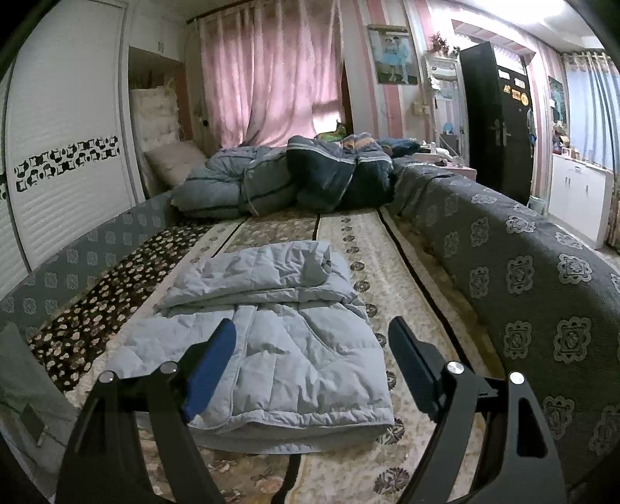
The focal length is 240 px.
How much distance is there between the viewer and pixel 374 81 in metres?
1.73

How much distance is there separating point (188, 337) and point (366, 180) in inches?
41.28

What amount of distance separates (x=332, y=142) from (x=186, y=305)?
4.611 feet

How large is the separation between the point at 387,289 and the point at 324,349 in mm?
288

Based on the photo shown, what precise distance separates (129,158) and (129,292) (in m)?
1.18

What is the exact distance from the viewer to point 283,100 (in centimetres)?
184.5

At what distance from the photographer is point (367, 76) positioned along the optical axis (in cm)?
170.5

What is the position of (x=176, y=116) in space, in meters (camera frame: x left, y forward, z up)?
(1.335, 1.800, 1.378)

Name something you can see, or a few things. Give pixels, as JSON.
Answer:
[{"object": "grey patterned padded rail", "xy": [522, 264]}, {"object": "black cord", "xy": [291, 473]}]

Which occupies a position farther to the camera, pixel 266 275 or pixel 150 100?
pixel 150 100

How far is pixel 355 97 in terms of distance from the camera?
1.81 metres

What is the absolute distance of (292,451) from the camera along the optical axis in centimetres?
26.1

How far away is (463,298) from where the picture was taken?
476 mm

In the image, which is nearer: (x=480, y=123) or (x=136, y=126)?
(x=136, y=126)

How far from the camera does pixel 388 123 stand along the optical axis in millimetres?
1924

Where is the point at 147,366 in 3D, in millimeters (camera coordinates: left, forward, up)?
(322, 353, -221)

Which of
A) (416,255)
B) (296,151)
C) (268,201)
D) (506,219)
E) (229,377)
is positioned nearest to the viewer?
(229,377)

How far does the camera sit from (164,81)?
5.071ft
